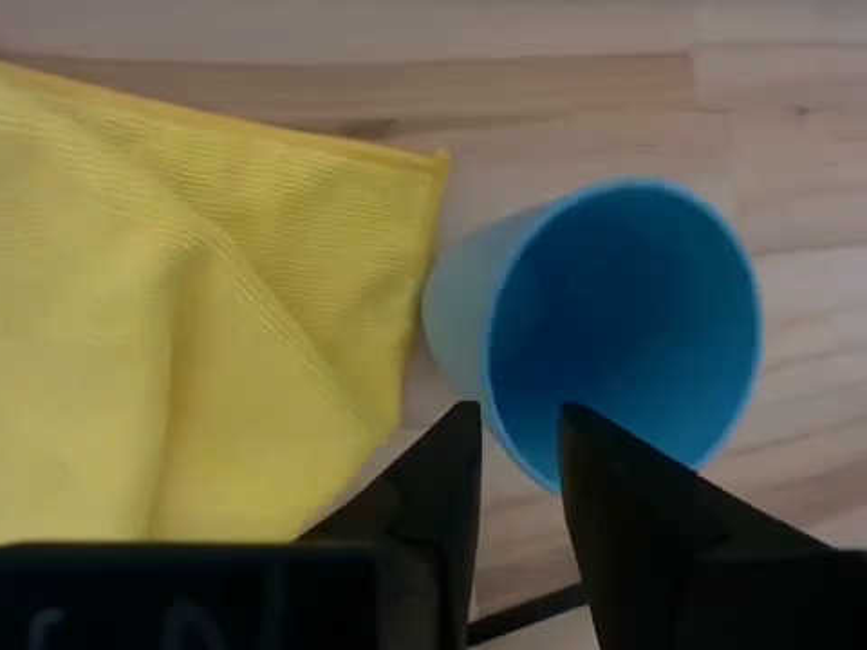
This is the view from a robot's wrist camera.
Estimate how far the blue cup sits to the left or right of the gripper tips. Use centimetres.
3.5 centimetres to the right

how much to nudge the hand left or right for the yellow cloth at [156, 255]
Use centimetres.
10.4 centimetres to the left

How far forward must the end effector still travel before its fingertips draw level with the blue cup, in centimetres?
10.4 centimetres

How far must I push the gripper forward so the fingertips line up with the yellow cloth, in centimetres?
7.5 centimetres

